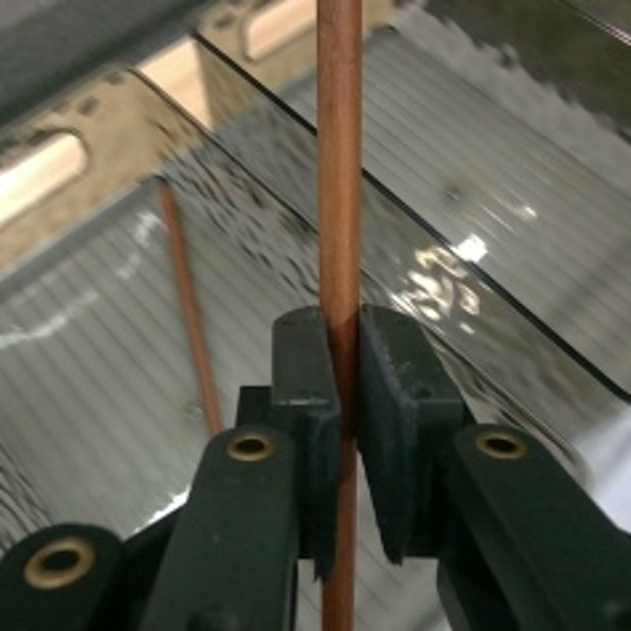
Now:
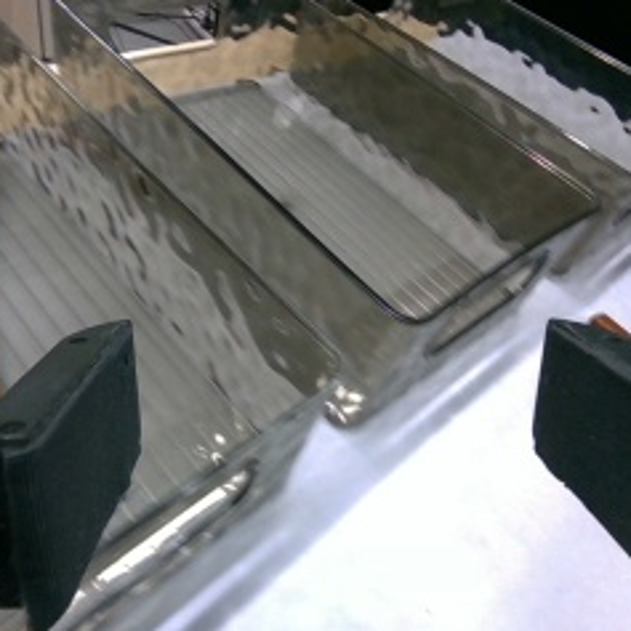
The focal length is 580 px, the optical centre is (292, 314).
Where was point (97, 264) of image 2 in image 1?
[285, 304]
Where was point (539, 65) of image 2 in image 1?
out of view
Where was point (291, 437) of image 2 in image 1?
hidden
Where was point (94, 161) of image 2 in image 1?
[278, 228]
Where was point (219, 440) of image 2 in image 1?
hidden
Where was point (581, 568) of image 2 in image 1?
out of view
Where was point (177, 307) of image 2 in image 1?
hidden
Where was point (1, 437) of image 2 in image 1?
on the gripper
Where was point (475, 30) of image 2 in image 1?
out of view
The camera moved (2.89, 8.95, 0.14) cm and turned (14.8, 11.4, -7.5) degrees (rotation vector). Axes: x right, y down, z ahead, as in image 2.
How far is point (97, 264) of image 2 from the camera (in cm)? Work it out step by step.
Same point in image 1: (285, 304)
Lens distortion: small
Without the rotation = (285, 304) rotated by (-14.8, -11.4, 7.5) degrees = (157, 449)
Shift in y = 449 - 264 = 185 px
Pixels from centre = 449 - 314 = 135 px
Depth = (focal length * move down - pixels from centre * move ahead) / shift = (580 * 8.95 - 135 * 0.14) / 185 = (5191 - 18.9) / 185 = 5172.1 / 185 = 28.0 cm
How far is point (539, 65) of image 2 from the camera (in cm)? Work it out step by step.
Same point in image 1: out of view, so can't triangulate
Estimated depth ≈ 44.7 cm
